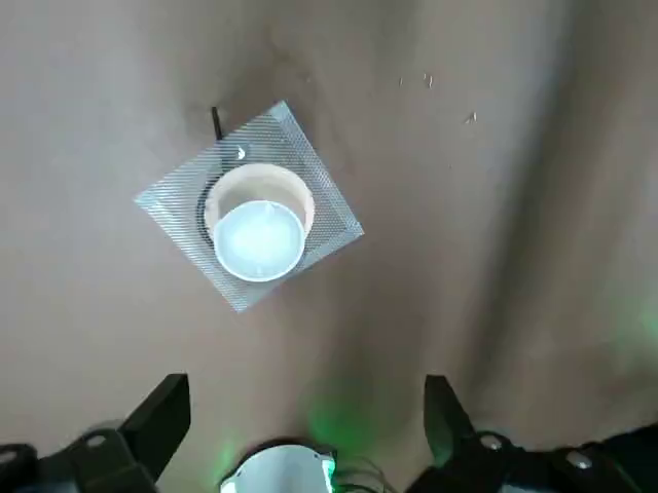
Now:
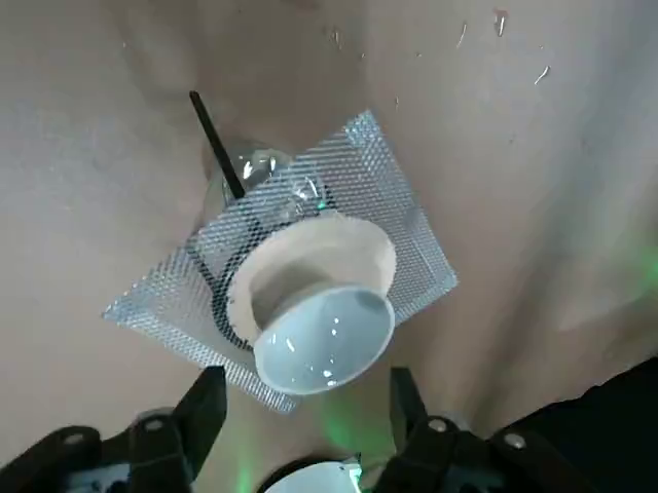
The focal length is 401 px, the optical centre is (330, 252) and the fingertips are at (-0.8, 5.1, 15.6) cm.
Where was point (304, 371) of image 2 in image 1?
[244, 261]
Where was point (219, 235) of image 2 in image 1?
[203, 164]
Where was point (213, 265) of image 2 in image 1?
[199, 183]
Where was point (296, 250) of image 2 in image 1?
[247, 182]
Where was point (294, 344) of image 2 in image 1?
[238, 237]
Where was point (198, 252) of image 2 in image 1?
[191, 172]
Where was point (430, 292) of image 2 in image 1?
[342, 235]
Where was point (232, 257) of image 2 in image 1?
[210, 179]
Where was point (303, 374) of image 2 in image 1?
[243, 263]
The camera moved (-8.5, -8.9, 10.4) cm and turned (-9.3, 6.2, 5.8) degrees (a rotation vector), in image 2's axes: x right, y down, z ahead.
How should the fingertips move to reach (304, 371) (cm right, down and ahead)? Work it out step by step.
Match in image 1: (244, 261)
Lens distortion: small
With the camera's turn undone = (244, 261) rotated by (9.3, -6.2, -5.8) degrees = (194, 206)
Disparity in y = 206 - 371 = -165 px
Pixels from centre = 206 - 252 = -46 px
Depth = (focal length * move down - pixels from centre * move ahead) / disparity = (401 * (-8.9) - (-46) * 10.4) / (-165) = (-3568.9 - (-478.4)) / (-165) = -3090.5 / (-165) = 18.7 cm
Right of the camera = (x - centre x) * depth / focal length = (304 - 330) * 18.7 / 401 = -1.2 cm
Down from the camera = (y - centre y) * depth / focal length = (371 - 252) * 18.7 / 401 = 5.5 cm
From the fingertips = (right, down, depth) - fingertips = (-1.2, 5.5, 18.7) - (-0.8, 5.1, 15.6) = (-0.4, 0.4, 3.1) cm
Would the fingertips close on that exact spot? no
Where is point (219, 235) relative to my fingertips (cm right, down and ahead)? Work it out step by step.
Match in image 1: (203, 164)
Lens distortion: small
With the camera's turn undone = (203, 164) rotated by (9.3, -6.2, -5.8) degrees = (133, 104)
Disparity in y = 104 - 235 = -131 px
Pixels from centre = 104 - 252 = -148 px
Depth = (focal length * move down - pixels from centre * move ahead) / disparity = (401 * (-8.9) - (-148) * 10.4) / (-131) = (-3568.9 - (-1539.2)) / (-131) = -2029.7 / (-131) = 15.5 cm
Right of the camera = (x - centre x) * depth / focal length = (219 - 330) * 15.5 / 401 = -4.3 cm
Down from the camera = (y - centre y) * depth / focal length = (235 - 252) * 15.5 / 401 = -0.7 cm
From the fingertips = (right, down, depth) - fingertips = (-4.3, -0.7, 15.5) - (-0.8, 5.1, 15.6) = (-3.5, -5.8, -0.1) cm
Would the fingertips close on that exact spot? no
